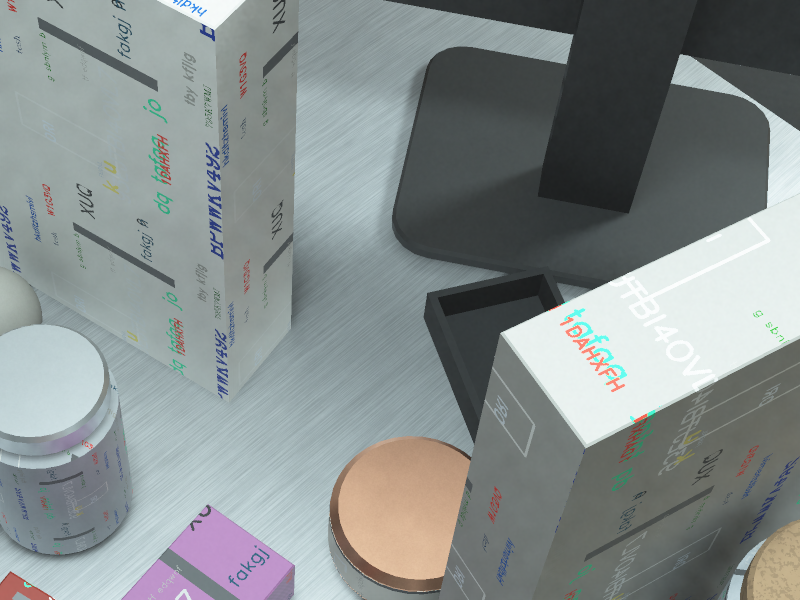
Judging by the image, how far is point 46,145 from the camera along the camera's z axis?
0.701 m

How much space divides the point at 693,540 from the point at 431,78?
403 millimetres

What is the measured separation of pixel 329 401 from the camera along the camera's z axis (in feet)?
2.607

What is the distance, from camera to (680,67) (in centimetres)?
96.2

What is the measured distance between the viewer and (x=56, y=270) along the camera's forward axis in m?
0.792

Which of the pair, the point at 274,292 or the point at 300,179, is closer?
the point at 274,292

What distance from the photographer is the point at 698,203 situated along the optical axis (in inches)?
34.73

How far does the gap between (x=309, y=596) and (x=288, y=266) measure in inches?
6.66

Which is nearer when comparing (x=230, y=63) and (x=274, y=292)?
(x=230, y=63)

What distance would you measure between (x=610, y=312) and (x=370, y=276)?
14.28 inches

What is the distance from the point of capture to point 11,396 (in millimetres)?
651

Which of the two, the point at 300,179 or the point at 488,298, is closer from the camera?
the point at 488,298

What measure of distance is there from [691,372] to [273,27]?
0.783 ft

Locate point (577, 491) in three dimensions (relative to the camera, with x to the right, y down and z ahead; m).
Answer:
(0.059, 0.064, 0.490)

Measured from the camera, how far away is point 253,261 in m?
0.719

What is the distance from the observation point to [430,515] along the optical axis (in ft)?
2.363

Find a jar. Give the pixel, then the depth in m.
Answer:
[60, 441], 0.646 m

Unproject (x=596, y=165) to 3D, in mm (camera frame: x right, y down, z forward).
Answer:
(113, -77, 845)
